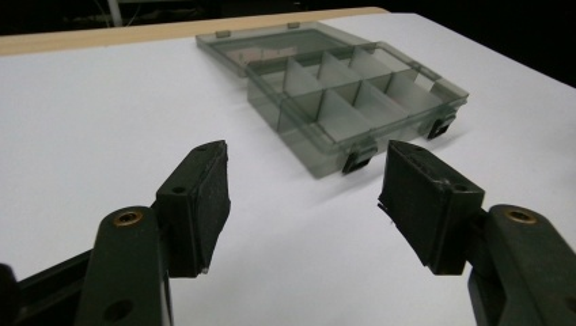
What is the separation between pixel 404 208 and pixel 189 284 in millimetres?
136

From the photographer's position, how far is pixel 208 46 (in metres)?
0.355

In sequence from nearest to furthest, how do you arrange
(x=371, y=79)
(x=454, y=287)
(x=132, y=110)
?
(x=454, y=287)
(x=132, y=110)
(x=371, y=79)

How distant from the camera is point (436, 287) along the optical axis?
0.195 meters

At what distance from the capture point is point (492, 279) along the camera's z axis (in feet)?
0.227

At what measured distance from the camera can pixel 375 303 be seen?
0.595 ft

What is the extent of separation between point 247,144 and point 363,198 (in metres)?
0.110

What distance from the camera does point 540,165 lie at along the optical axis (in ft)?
1.018

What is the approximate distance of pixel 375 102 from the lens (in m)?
0.290

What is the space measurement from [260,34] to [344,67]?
0.162m

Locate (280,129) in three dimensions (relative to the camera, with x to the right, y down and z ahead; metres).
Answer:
(-0.007, -0.031, 0.273)

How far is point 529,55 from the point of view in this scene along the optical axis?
0.623 metres

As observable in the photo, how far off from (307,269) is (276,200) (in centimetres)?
5.8

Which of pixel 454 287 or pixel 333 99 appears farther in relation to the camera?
pixel 333 99

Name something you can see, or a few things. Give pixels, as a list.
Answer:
- box (353, 102)

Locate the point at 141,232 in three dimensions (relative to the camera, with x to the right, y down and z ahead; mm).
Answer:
(-32, 15, 65)

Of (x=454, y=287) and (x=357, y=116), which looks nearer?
(x=454, y=287)

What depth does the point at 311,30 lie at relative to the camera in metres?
0.442
